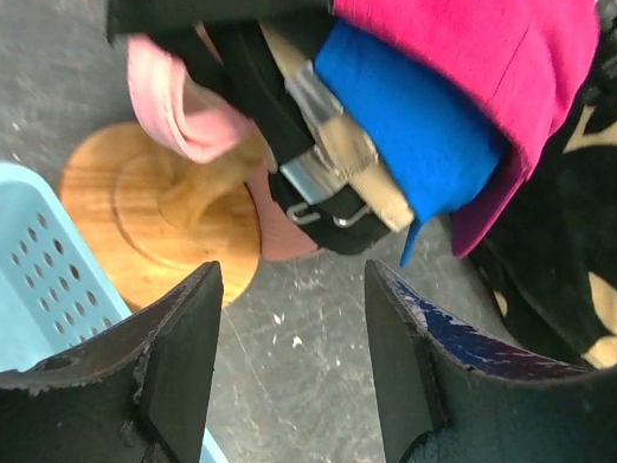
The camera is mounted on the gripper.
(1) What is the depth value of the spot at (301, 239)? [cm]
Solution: Around 34.7 centimetres
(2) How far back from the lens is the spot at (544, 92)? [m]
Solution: Around 0.169 metres
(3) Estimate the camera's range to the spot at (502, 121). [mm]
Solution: Around 162 millimetres
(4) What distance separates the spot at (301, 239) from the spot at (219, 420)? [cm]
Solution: Around 13.7 centimetres
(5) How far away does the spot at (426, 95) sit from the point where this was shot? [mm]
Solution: Around 162 millimetres
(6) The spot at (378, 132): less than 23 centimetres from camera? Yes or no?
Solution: Yes
